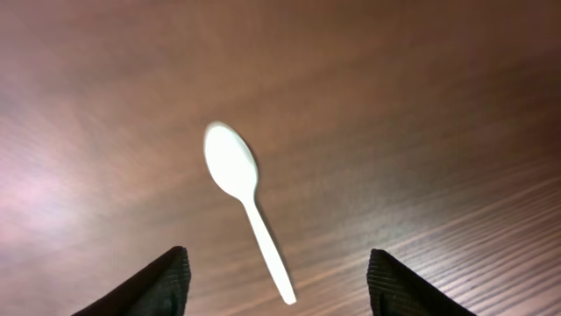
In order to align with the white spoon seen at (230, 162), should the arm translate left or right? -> Left
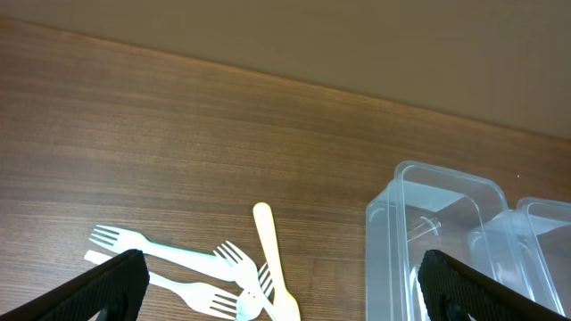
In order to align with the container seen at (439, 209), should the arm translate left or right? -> Right
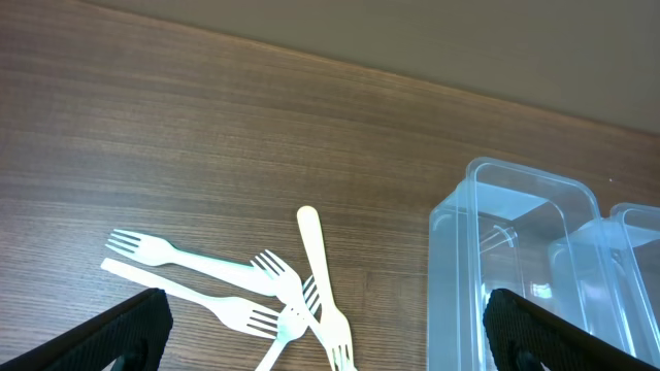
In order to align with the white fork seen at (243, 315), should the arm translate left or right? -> Left
